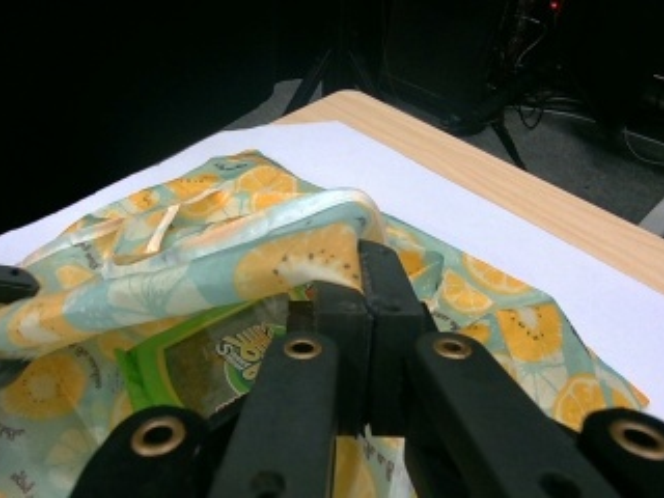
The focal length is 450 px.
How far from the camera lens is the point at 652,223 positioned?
135.4 cm

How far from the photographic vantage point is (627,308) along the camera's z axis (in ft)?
1.087

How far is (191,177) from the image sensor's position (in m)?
0.367

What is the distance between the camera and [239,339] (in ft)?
0.919

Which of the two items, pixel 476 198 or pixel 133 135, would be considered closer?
pixel 476 198

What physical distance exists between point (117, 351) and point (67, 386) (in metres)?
0.031

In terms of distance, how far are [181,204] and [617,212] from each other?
1.467 metres

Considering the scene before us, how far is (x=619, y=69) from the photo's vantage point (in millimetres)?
1479

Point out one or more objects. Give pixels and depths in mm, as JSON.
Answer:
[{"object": "green packet", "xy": [216, 364], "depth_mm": 268}]

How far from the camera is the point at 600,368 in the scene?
0.872 ft

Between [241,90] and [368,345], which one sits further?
[241,90]

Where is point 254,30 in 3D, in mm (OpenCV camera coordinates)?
(-226, -635, 1293)

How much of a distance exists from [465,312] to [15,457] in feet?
0.823

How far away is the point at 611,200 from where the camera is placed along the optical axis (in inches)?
56.97

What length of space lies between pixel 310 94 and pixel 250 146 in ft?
3.594

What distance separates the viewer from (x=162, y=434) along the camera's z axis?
5.9 cm

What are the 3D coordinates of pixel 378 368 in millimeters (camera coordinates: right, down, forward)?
(8, 21, 80)

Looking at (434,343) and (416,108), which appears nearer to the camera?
(434,343)
